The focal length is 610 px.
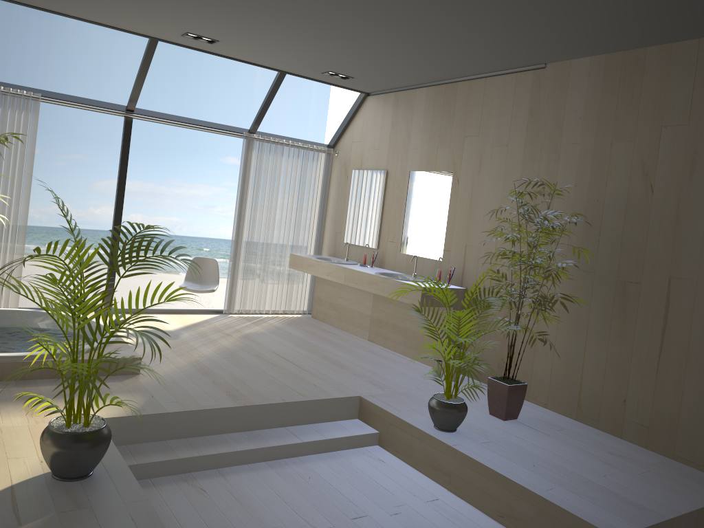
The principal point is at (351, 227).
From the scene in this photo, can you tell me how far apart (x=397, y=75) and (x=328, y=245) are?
94.7 inches

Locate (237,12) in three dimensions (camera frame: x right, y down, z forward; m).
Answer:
(-0.87, -1.64, 4.64)

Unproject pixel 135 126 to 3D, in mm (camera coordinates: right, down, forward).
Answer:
(-5711, -2658, 16076)

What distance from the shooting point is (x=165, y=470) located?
11.3 ft

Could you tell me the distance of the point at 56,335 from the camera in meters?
5.11

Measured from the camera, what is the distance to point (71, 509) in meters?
2.48

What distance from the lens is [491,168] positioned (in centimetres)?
544

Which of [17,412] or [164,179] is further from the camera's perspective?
[164,179]

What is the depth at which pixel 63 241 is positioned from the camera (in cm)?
1547

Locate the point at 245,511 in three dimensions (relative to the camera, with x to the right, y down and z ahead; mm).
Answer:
(-554, 1471, 3155)

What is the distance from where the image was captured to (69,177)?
15.4 meters

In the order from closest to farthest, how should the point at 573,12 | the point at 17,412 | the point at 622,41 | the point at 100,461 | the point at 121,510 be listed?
the point at 121,510 → the point at 100,461 → the point at 17,412 → the point at 573,12 → the point at 622,41

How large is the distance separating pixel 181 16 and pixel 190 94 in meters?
12.2

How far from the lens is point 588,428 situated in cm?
437

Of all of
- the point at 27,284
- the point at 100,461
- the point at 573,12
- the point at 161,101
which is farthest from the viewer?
the point at 161,101

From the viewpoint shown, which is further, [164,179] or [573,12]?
[164,179]

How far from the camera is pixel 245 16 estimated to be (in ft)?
15.5

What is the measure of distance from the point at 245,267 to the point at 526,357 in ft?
11.4

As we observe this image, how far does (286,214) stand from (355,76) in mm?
1870

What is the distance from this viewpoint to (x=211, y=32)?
5308 mm

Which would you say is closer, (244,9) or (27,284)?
(244,9)

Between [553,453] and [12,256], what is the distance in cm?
497

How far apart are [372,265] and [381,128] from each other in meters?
1.55
